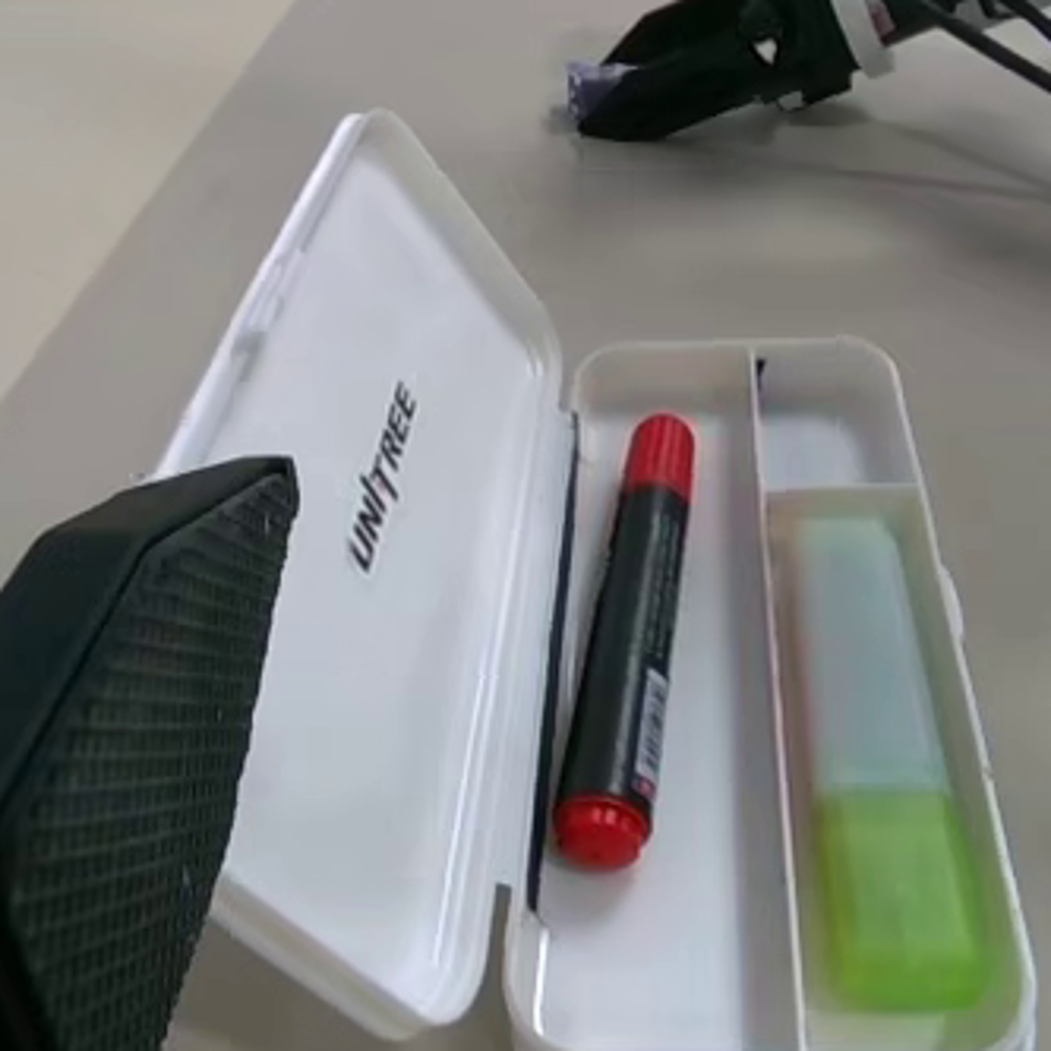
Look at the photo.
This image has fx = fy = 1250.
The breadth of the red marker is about 1.6 cm.
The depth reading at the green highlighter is 23.2 cm.
